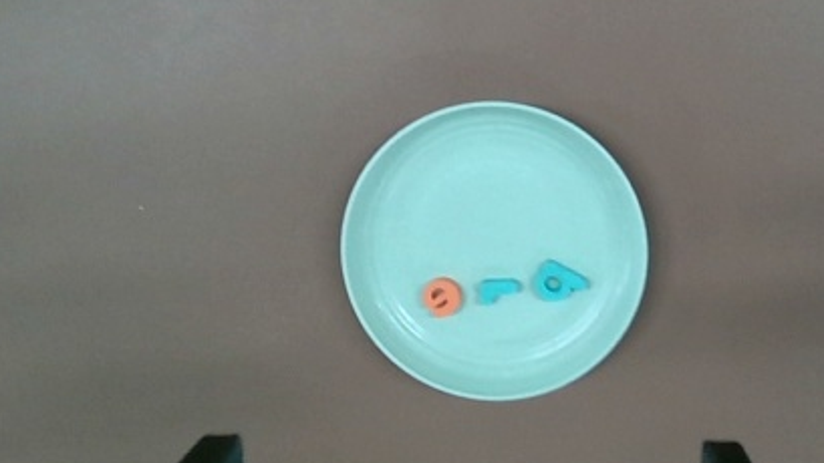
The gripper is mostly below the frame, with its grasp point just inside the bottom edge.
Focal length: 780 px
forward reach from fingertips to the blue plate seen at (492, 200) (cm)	35.6
